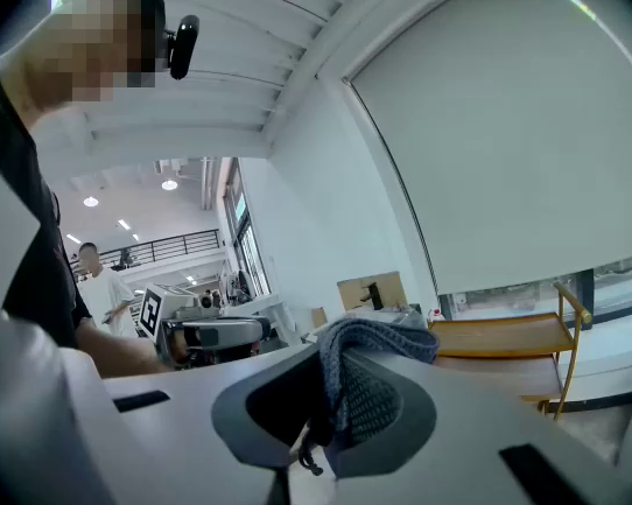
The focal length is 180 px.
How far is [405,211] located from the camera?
3.308 feet

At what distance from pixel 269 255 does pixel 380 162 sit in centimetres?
213.1

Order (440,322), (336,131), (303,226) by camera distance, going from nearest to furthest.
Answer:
(440,322) < (336,131) < (303,226)

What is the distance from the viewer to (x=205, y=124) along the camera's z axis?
1.589 metres

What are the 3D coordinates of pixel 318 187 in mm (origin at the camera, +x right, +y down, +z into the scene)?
(20, -564, 1471)

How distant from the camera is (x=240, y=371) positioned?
0.219ft

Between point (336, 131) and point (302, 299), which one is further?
point (302, 299)

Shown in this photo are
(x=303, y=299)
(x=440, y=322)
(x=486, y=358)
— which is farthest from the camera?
(x=303, y=299)

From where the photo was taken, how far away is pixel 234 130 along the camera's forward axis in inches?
72.26

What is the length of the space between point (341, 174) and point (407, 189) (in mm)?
490

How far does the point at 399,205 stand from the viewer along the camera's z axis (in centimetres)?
98.7

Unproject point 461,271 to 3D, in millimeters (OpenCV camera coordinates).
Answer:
(859, 104, 837)

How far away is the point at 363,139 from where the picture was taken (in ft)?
3.315

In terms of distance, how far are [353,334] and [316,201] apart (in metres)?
1.523

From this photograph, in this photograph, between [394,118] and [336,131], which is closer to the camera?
[394,118]

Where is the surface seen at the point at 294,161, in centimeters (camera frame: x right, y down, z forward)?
(-23.4, -94.4, 172.3)

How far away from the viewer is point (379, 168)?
988 mm

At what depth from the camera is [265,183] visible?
2.419 metres

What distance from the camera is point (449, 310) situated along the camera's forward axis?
97.9cm

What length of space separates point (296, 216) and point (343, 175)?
2.516 feet

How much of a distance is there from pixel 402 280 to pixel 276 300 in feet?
4.630

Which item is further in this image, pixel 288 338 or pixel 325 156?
pixel 288 338

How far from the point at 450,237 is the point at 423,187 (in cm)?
35.8
